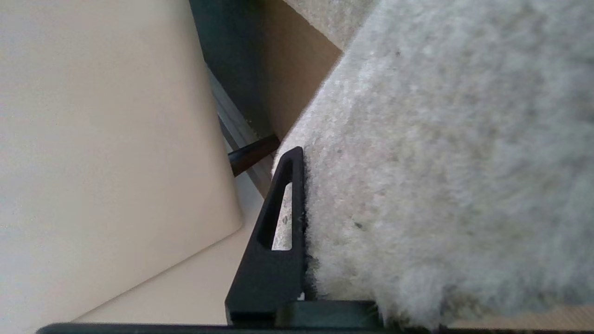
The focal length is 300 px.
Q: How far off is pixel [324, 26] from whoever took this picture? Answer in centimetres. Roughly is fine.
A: 36 cm.
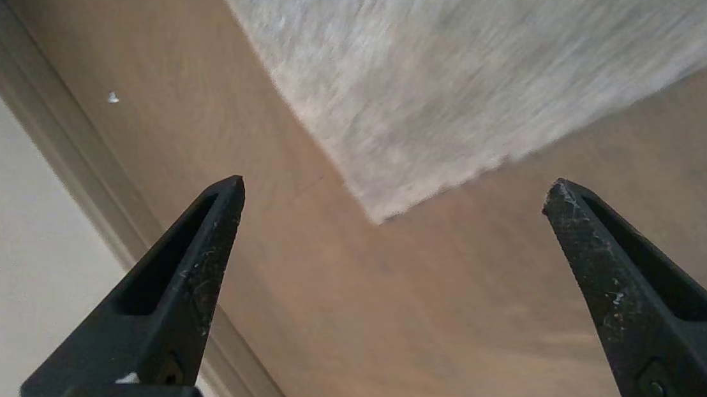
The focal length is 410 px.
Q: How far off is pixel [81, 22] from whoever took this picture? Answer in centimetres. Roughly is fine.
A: 52 cm.
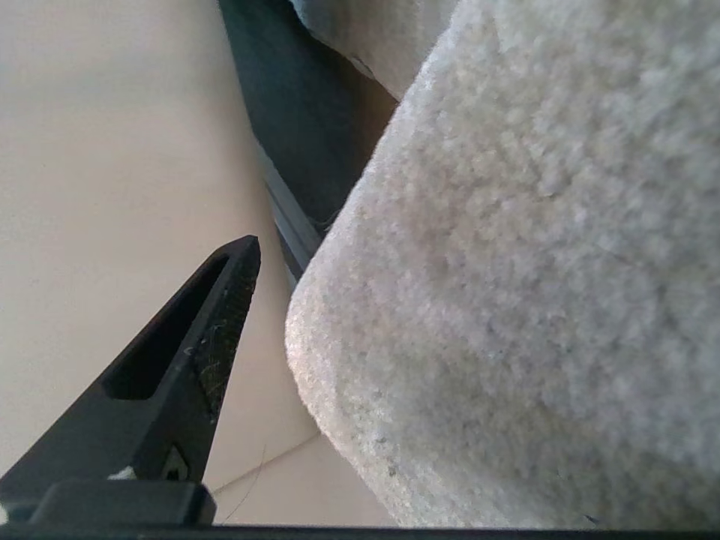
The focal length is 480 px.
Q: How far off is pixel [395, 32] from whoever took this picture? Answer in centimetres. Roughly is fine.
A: 34 cm.
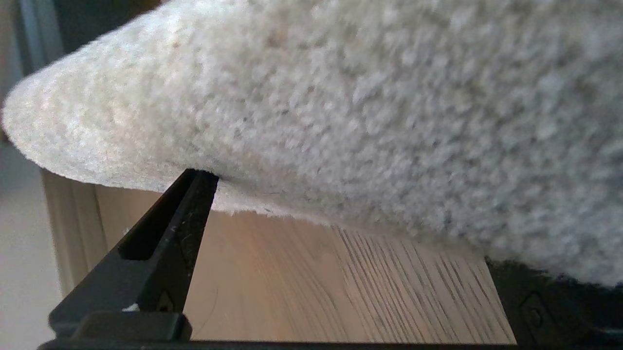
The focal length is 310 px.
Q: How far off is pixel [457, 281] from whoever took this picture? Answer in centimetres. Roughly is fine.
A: 18 cm.
